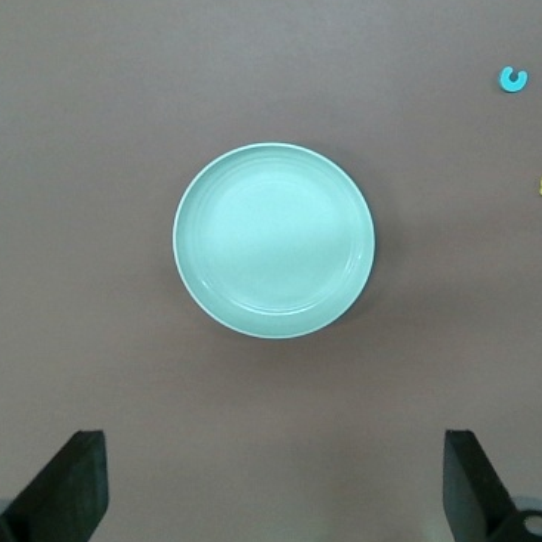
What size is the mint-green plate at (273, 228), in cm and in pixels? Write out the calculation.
Actual span ≈ 19.8 cm
Edge pixels: (173, 240), (374, 240)
Apparent span = 374 − 173 = 201 px
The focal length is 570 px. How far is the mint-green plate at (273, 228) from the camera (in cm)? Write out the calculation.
Depth = focal length × actual span / apparent span = 570 × 19.8 / 201 = 56.1 cm
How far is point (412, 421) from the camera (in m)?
0.62
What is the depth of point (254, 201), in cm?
57.5
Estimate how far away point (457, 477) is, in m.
0.14
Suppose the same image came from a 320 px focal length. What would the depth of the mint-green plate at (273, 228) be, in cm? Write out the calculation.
Depth = focal length × actual span / apparent span = 320 × 19.8 / 201 = 31.5 cm
